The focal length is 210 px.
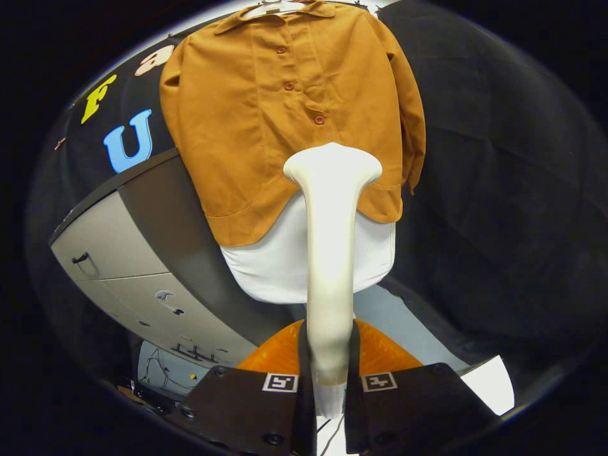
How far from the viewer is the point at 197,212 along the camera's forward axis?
35.3cm

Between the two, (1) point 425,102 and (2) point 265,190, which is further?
(1) point 425,102

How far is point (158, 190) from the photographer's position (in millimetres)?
244

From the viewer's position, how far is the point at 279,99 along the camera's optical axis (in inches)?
10.38

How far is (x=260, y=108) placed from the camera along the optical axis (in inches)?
10.67

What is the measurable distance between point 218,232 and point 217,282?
0.119m

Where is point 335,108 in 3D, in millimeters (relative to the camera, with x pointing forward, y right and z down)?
(273, 43, -217)

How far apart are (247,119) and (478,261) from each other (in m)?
0.833

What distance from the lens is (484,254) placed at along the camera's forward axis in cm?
51.1

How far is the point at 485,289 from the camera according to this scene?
0.516m

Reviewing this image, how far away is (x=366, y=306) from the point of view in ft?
3.814

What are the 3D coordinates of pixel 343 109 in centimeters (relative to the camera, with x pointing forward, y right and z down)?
(27.4, 5.5, -21.6)

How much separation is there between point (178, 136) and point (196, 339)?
1.834 ft

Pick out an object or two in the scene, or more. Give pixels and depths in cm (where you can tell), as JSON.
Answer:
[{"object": "steamer", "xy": [332, 254], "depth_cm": 12.8}, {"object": "white garment", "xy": [275, 259], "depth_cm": 38.2}, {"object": "grey cabinet", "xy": [130, 266]}, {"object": "shirt", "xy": [282, 107], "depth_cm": 27.1}, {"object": "hanger", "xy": [272, 7]}]

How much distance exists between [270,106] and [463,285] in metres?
0.929

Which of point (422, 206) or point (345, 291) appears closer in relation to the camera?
point (345, 291)

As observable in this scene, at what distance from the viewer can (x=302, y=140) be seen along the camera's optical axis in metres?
0.295

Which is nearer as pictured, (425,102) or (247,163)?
(247,163)
